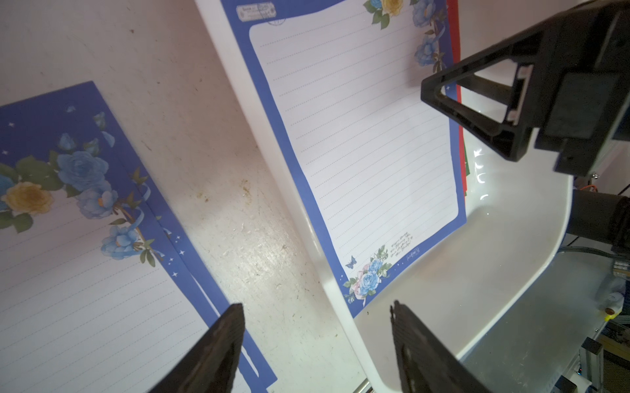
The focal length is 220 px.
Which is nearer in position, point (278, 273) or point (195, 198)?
point (195, 198)

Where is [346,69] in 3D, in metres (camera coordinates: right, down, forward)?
(0.022, -0.088, 0.166)

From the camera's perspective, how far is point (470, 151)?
0.237m

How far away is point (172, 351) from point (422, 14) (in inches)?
12.35

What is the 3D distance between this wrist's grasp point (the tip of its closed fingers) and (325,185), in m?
0.100

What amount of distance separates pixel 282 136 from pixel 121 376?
0.189 meters

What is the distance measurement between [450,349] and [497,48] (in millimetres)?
200

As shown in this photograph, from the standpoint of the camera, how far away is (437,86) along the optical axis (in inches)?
6.51

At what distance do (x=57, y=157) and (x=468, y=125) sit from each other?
0.819 feet

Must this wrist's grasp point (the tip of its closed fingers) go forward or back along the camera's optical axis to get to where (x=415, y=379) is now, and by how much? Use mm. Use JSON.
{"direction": "back", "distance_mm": 17}

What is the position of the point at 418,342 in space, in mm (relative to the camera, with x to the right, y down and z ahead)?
(33, 46, 72)

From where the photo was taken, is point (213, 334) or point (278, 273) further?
point (278, 273)

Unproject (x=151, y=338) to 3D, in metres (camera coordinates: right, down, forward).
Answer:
(-0.114, 0.094, 0.152)

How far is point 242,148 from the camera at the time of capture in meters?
0.152

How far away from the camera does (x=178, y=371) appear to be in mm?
61

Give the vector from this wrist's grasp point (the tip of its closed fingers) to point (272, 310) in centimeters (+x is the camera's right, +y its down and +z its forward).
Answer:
(-3.7, 4.3, 9.0)

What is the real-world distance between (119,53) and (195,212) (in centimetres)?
9.3

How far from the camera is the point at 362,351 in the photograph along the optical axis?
13.4 cm

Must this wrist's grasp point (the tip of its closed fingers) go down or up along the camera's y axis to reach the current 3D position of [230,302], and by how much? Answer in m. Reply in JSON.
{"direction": "down", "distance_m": 0.029}

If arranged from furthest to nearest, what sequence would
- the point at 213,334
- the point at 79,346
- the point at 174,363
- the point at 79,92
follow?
the point at 174,363 → the point at 79,346 → the point at 79,92 → the point at 213,334

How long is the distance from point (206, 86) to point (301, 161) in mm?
76

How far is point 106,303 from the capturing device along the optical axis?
0.454 feet

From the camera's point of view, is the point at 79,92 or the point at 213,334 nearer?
the point at 213,334

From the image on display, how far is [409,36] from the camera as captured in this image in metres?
0.181

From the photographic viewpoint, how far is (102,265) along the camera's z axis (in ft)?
0.439

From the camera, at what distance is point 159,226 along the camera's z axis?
5.57 inches

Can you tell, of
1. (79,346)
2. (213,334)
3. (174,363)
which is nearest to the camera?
(213,334)
